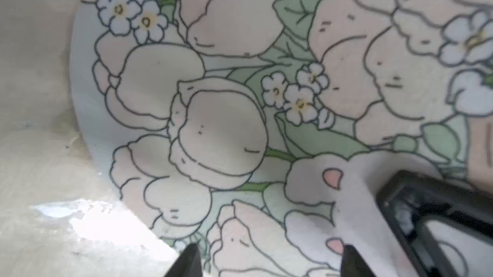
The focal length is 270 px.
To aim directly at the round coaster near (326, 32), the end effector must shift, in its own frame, up.
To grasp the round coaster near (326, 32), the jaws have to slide right.
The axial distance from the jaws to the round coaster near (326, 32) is 4.0 centimeters.
